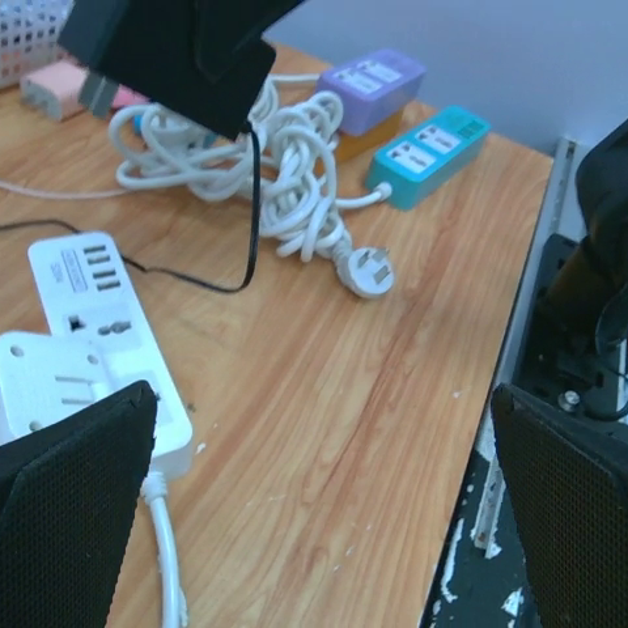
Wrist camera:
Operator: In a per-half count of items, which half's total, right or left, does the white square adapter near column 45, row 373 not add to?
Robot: right
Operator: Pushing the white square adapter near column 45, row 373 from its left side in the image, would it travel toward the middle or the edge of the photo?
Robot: the middle
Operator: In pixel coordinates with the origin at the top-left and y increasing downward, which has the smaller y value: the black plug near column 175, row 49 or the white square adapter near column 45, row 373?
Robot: the black plug
